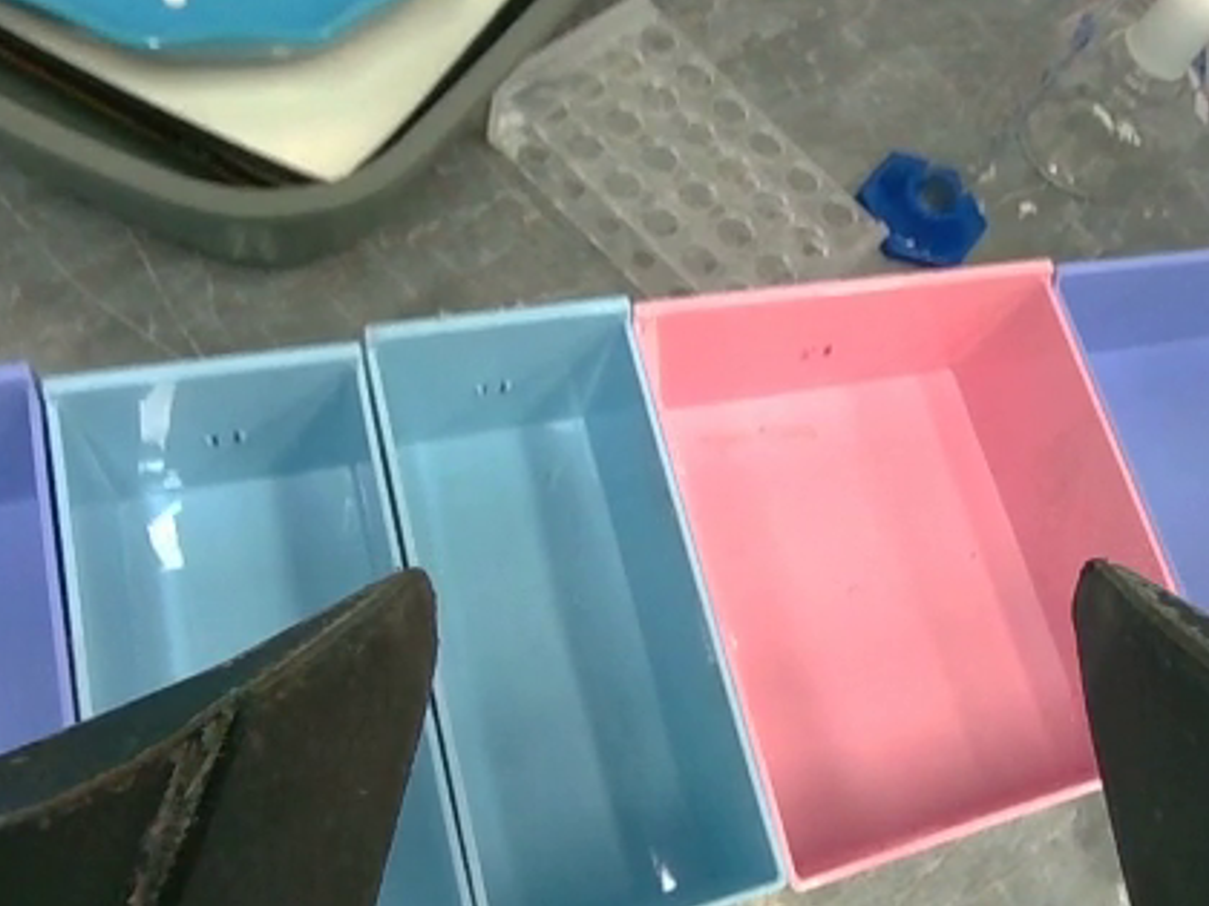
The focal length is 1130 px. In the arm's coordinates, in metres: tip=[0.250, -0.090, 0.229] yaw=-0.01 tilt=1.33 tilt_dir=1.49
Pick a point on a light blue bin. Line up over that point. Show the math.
Light blue bin: at (591, 720)
Going straight down, the gripper lands at: (553, 810)
Offset right in the picture ~ 0.010 m
Offset up in the picture ~ 0.027 m
Picture right, in the arm's axes = (cos(yaw), sin(yaw)) = (cos(-0.01), sin(-0.01)) = (1.000, -0.010)
Picture up, in the arm's axes = (-sin(yaw), cos(yaw)) = (0.010, 1.000)
Move = offset right * picture right + offset up * picture up = 0.010 * (1.000, -0.010) + 0.027 * (0.010, 1.000) = (0.010, 0.027) m
New position = tip + move = (0.250, -0.090) + (0.010, 0.027) = (0.260, -0.063) m
Length of the move = sqrt(0.010**2 + 0.027**2) = 0.029 m
Lined up before the move (within 0.02 m)? 0.029 >= 0.02, so no
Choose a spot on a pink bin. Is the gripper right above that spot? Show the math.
Pink bin: at (899, 461)
Going straight down, the gripper lands at: (553, 810)
Offset right in the picture ~ 0.118 m
Offset up in the picture ~ 0.128 m
Picture right, in the arm's axes = (cos(yaw), sin(yaw)) = (cos(-0.01), sin(-0.01)) = (1.000, -0.010)
Picture up, in the arm's axes = (-sin(yaw), cos(yaw)) = (0.010, 1.000)
Move = offset right * picture right + offset up * picture up = 0.118 * (1.000, -0.010) + 0.128 * (0.010, 1.000) = (0.119, 0.127) m
New position = tip + move = (0.250, -0.090) + (0.119, 0.127) = (0.369, 0.037) m
Length of the move = sqrt(0.119**2 + 0.127**2) = 0.174 m
Lined up (within 0.02 m)? 0.174 >= 0.02, so no
